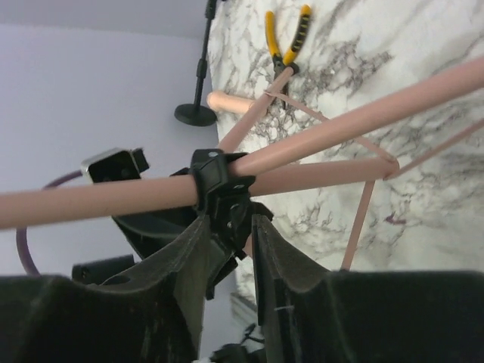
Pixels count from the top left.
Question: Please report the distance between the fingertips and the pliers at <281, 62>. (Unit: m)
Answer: Approx. 0.385 m.

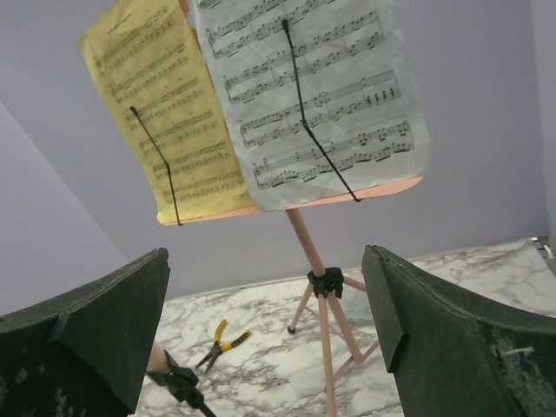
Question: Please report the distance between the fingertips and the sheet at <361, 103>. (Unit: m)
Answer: Approx. 0.236 m.

